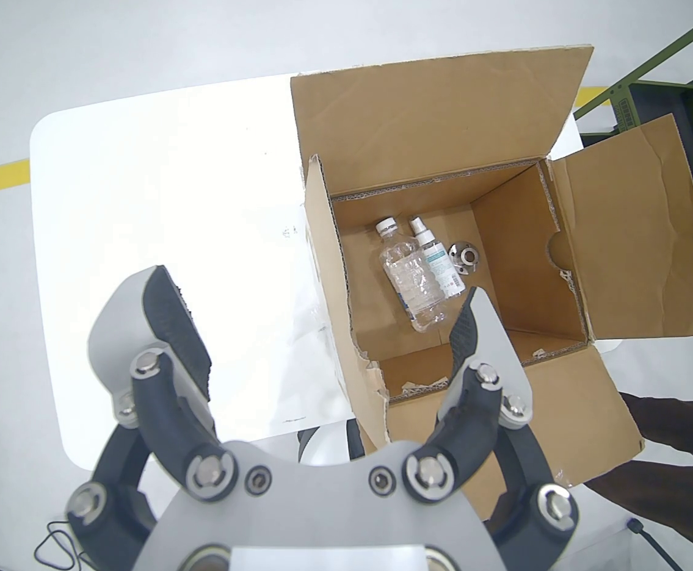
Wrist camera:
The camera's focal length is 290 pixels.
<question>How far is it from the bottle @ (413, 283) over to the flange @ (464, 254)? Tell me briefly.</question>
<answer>From the bottle @ (413, 283) to the flange @ (464, 254) it is 116 millimeters.</answer>
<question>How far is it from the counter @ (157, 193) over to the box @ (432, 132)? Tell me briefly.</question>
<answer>From the counter @ (157, 193) to the box @ (432, 132) it is 422 millimeters.</answer>
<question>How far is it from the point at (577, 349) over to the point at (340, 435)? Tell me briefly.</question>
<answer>From the point at (577, 349) to the point at (340, 435) it is 586 millimeters.</answer>
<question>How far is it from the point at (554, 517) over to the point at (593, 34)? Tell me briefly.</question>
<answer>From the point at (554, 517) to the point at (593, 34) it is 2178 millimeters.</answer>
